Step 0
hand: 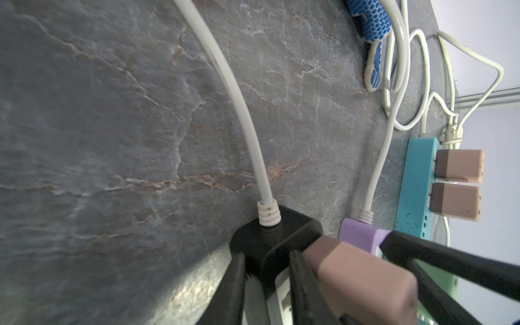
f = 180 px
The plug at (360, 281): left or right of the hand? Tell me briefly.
Right, no doubt.
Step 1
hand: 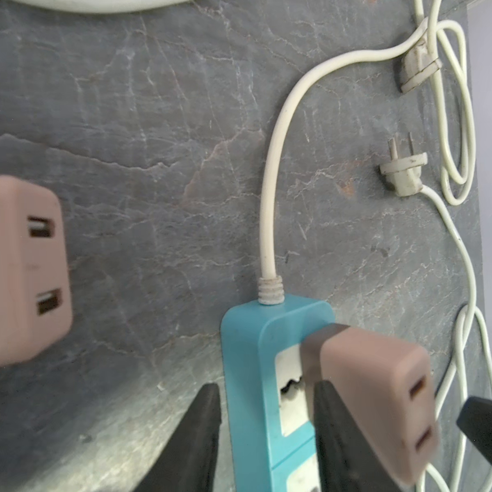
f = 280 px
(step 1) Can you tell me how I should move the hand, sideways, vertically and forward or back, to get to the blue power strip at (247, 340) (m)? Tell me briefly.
Travel 0.005 m to the left, 0.000 m up and 0.026 m forward.
